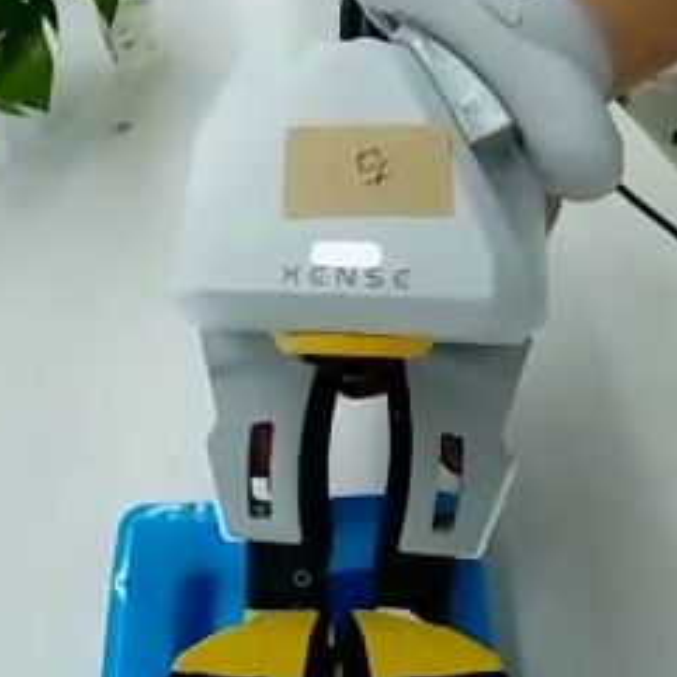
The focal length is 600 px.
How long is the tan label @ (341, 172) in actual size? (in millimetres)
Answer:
It's about 25mm long.
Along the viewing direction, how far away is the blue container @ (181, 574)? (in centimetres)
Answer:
Depth: 21.9cm.
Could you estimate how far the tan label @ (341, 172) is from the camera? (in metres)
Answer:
0.087m, roughly.
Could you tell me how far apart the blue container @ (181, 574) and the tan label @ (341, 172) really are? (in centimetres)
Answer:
Approximately 18.7cm.
